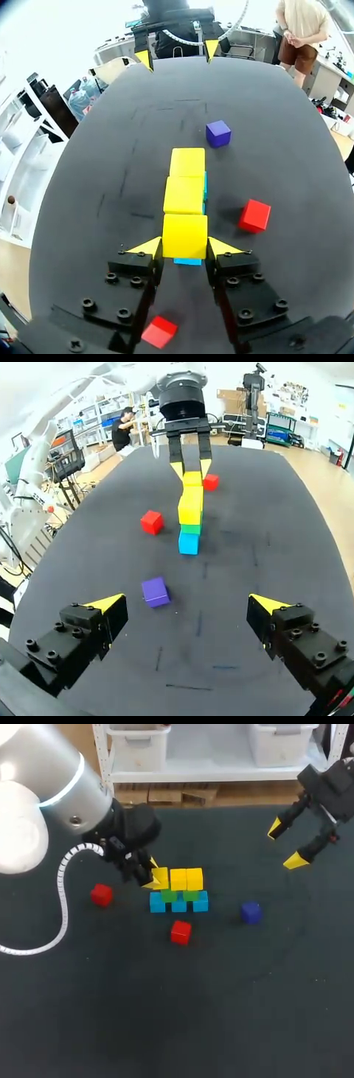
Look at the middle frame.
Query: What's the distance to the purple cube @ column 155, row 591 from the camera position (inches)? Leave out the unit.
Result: 8.4
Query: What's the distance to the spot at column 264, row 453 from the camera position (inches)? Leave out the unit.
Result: 22.4
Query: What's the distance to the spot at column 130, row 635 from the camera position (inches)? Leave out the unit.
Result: 7.9
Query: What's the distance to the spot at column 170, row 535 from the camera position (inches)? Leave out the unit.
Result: 12.5
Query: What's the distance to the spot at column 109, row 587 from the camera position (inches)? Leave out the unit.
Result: 10.1
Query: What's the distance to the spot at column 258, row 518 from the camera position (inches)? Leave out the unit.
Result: 12.5
